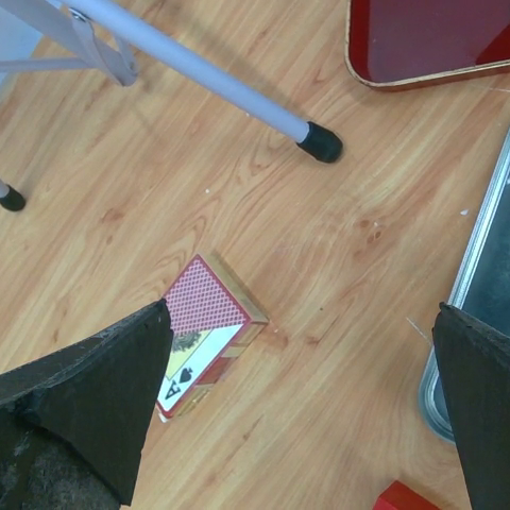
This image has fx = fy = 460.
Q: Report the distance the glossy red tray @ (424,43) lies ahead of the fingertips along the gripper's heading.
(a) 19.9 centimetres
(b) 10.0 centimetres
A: a
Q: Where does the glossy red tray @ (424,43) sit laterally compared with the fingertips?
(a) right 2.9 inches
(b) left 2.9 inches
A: a
